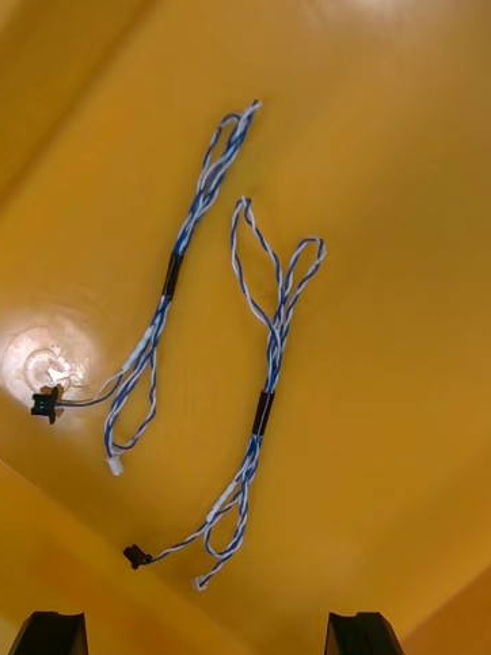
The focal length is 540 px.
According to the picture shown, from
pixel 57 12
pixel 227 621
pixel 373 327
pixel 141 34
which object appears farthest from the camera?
pixel 227 621

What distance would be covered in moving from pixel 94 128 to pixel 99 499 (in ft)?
0.51

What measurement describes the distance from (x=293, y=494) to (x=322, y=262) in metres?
0.10

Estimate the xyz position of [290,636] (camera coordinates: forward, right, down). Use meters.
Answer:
(0.251, 0.022, 0.150)

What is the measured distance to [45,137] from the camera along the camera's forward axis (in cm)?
19.7

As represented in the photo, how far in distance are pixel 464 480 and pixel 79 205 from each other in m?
0.20

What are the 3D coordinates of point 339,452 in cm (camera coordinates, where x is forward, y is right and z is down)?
(23.1, 4.1, 5.4)

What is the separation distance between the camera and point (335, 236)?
0.21 meters

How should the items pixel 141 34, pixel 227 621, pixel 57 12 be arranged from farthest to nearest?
pixel 227 621, pixel 141 34, pixel 57 12

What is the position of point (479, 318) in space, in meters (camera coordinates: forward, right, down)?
(0.222, 0.094, -0.003)

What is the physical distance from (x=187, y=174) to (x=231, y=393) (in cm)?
8.9

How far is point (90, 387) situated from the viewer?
220 millimetres

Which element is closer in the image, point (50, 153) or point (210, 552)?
point (50, 153)

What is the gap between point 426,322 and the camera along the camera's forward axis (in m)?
0.22

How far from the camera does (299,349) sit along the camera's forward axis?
221 millimetres

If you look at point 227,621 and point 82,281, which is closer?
point 82,281

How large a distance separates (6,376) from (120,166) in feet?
0.32

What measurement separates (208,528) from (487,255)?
0.529 ft

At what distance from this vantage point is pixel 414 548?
243mm

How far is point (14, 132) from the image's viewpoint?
0.18 meters

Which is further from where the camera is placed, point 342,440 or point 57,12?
point 342,440

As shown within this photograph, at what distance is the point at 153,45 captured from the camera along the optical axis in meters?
0.19

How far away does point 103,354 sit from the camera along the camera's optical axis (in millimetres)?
218
